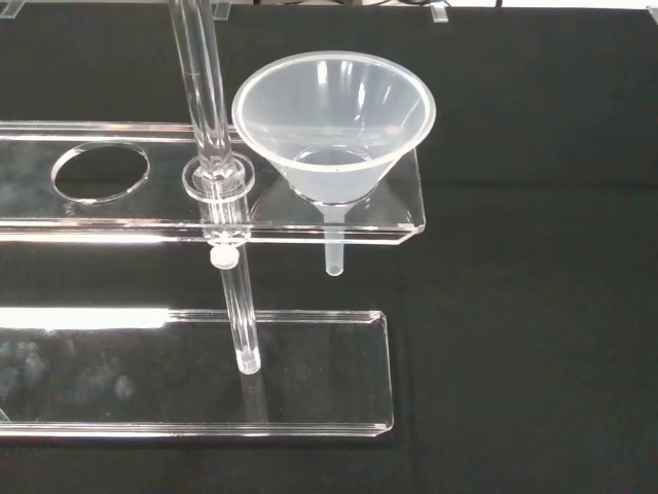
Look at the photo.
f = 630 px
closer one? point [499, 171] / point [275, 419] point [275, 419]
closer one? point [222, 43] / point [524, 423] point [524, 423]
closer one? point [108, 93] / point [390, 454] point [390, 454]
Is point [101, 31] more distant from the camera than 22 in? yep
